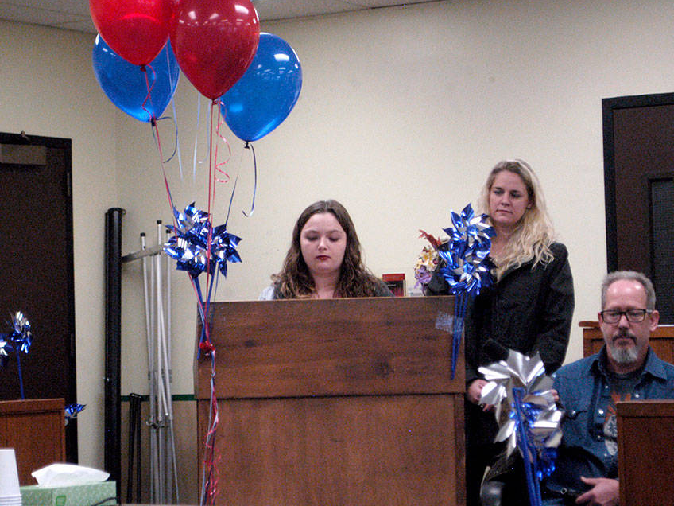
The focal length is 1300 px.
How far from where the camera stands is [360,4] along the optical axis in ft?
23.8

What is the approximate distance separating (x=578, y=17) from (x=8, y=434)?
3903 mm

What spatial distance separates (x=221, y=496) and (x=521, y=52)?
13.9 feet

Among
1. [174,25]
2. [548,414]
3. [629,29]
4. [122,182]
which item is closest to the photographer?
[548,414]

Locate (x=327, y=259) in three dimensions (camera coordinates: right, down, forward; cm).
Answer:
(-3, 2, 405)

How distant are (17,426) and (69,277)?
11.9 feet

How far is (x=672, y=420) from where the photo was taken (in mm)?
2867

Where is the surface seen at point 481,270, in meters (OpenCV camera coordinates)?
(0.37, 0.04, 3.32)

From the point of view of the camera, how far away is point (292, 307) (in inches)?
129

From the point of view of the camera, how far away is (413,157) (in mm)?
7258

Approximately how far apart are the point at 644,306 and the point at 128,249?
15.5ft

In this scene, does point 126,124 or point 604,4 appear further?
point 126,124

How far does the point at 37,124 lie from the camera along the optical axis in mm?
7626

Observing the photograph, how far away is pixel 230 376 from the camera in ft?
10.7

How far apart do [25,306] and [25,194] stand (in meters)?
0.65

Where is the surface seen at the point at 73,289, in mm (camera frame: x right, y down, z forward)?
(-1580, 222, 7825)

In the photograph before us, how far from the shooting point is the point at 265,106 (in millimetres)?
4033

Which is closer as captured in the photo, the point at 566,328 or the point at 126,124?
the point at 566,328

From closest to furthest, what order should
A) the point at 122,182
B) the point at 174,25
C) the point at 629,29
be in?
the point at 174,25, the point at 629,29, the point at 122,182

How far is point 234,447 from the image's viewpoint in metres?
3.26

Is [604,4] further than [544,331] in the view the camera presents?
Yes

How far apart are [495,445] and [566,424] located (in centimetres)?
22

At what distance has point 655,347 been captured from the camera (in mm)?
5397
